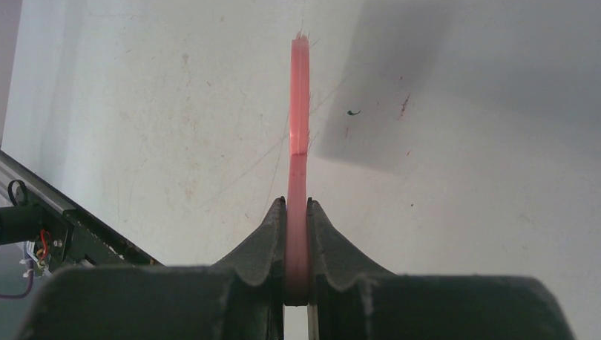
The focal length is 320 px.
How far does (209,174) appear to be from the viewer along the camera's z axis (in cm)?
38.4

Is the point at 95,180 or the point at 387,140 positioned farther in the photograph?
the point at 95,180

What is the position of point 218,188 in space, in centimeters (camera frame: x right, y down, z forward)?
(-9.6, 2.2, 37.8)

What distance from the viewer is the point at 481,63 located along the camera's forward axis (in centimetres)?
24.7

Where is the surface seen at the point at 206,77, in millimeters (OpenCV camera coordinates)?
(-114, -112, 387)

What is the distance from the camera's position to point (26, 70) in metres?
0.623

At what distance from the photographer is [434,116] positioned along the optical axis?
26.4 cm

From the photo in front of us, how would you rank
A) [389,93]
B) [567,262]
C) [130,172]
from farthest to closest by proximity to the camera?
[130,172], [389,93], [567,262]

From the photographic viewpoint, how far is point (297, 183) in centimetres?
14.8

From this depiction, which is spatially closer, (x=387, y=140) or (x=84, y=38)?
(x=387, y=140)

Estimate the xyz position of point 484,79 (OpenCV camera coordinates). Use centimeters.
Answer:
(14.3, -7.1, 24.6)

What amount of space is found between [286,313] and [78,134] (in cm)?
45.5

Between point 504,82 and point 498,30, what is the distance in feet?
0.131

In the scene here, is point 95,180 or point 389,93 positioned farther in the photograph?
point 95,180

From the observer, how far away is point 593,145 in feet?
0.704

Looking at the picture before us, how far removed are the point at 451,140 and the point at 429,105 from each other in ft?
0.113

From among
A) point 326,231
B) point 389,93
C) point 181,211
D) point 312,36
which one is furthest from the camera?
point 181,211

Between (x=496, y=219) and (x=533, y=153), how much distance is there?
0.181 feet

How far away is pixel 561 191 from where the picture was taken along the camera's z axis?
0.223 meters

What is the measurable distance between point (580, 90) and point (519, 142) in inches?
1.96

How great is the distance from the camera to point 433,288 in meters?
0.033

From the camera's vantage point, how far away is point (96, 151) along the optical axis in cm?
50.1

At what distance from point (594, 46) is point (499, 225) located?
0.137 meters
